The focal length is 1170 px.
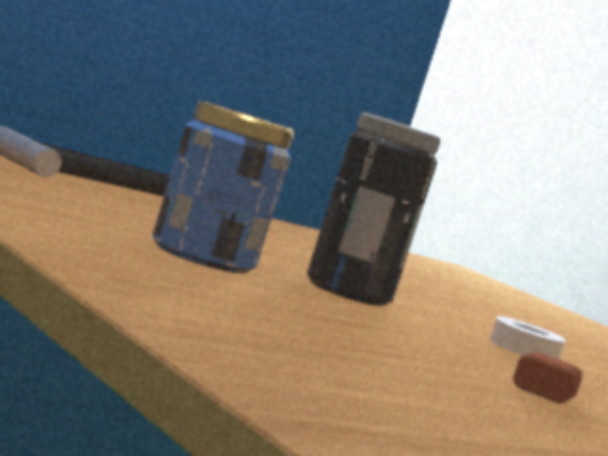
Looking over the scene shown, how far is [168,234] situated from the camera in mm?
864

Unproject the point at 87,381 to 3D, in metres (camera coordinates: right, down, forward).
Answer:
(-0.284, 0.201, 1.544)

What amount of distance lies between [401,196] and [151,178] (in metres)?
0.383

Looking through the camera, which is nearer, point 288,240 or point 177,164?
point 177,164

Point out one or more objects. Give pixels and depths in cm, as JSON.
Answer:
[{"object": "jar", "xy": [223, 189], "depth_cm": 85.0}, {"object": "hammer", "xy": [72, 162], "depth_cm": 115.5}]

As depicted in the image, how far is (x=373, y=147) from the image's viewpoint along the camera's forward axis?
91.3 centimetres

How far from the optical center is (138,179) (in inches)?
47.47

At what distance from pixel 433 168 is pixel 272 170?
0.472 feet

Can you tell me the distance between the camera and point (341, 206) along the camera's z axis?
0.924 metres

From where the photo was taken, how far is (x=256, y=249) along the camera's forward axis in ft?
2.881

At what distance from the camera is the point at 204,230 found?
2.798 feet

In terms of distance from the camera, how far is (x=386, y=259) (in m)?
0.921

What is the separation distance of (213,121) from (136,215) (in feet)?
0.661

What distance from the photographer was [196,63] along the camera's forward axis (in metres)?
1.515

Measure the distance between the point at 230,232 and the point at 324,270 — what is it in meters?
0.104

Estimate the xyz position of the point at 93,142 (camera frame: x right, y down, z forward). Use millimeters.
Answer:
(-262, -106, 1461)
